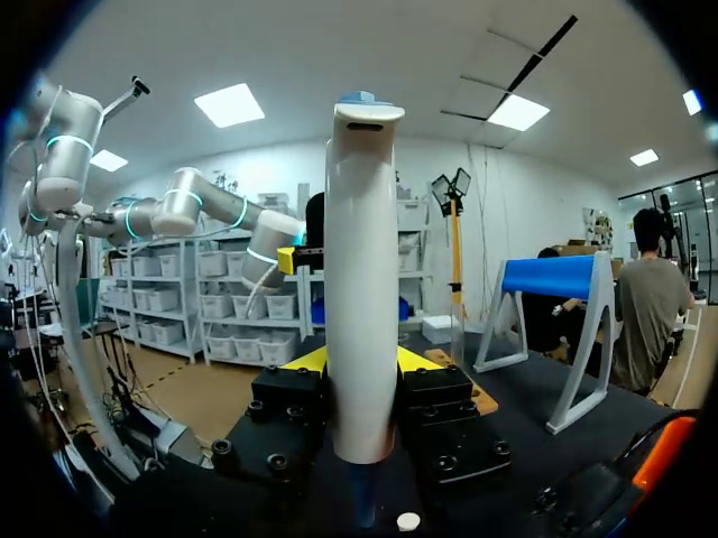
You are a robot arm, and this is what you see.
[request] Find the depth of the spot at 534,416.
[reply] about 25.8 centimetres
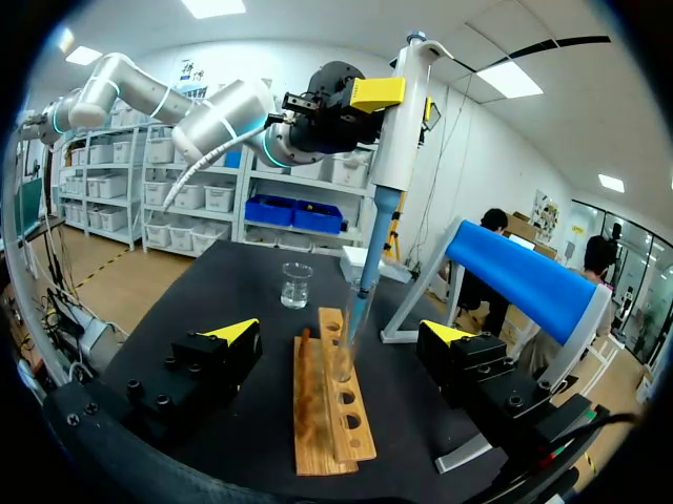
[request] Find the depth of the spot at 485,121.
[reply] about 228.8 centimetres
